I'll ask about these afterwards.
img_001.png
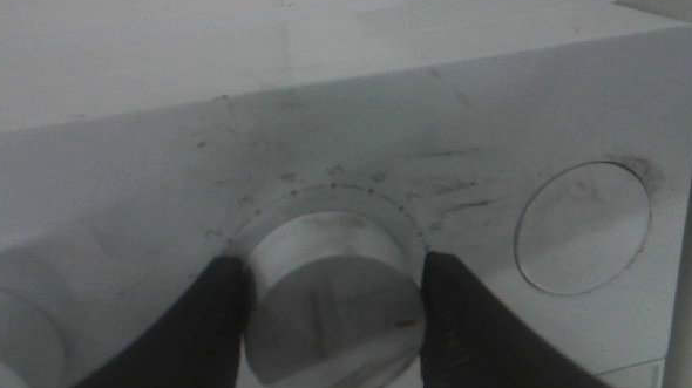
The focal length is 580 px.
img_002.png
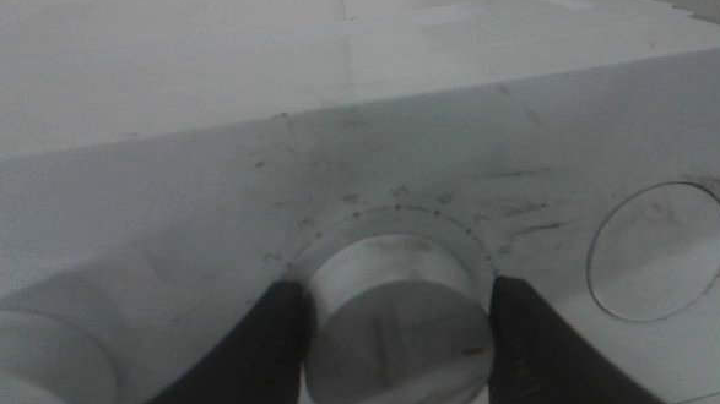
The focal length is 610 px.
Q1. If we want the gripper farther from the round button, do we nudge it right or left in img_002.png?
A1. left

